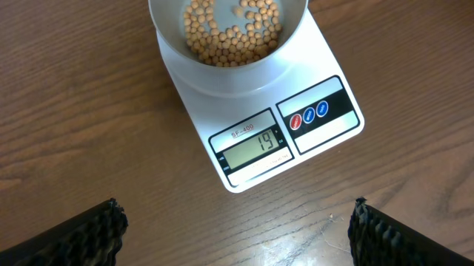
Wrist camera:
the display grasp width (m) = 0.02
the display length (m) = 0.05
